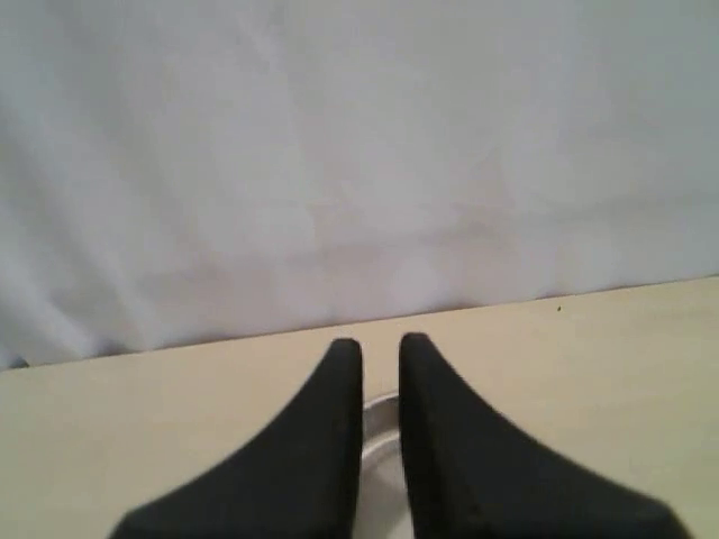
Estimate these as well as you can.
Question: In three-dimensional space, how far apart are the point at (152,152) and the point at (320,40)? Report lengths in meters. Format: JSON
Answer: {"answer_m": 0.213}

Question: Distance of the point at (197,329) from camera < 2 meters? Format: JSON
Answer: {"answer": true}

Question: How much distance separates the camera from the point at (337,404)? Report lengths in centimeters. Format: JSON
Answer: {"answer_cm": 8.6}

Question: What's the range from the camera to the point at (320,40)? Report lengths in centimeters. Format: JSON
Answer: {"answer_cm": 49.4}

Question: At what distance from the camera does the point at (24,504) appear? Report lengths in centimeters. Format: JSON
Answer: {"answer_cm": 58.1}

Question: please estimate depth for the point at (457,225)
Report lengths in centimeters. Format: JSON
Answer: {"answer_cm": 60.9}

